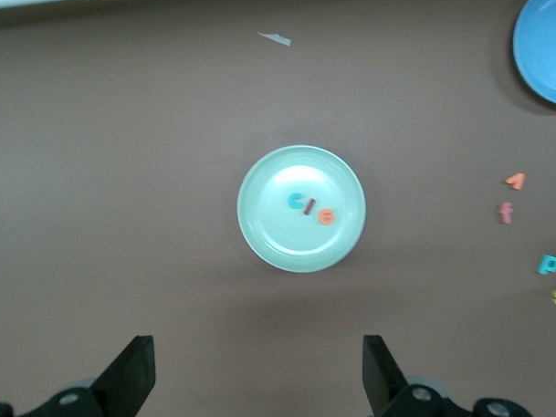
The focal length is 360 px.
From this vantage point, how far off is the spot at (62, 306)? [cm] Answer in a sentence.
It's roughly 60.7 cm from the lens.
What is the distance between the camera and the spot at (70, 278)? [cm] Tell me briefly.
About 60.3 cm from the camera.
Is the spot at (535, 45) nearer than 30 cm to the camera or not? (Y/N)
N
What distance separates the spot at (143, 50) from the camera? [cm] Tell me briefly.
Around 57.1 cm.
